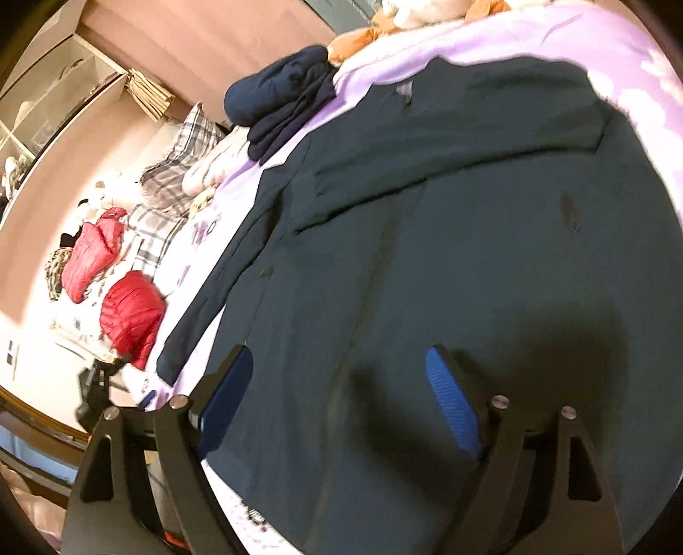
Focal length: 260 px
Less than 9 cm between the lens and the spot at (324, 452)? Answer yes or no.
no

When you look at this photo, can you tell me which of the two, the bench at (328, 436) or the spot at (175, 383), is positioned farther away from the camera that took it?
This photo doesn't show any bench.

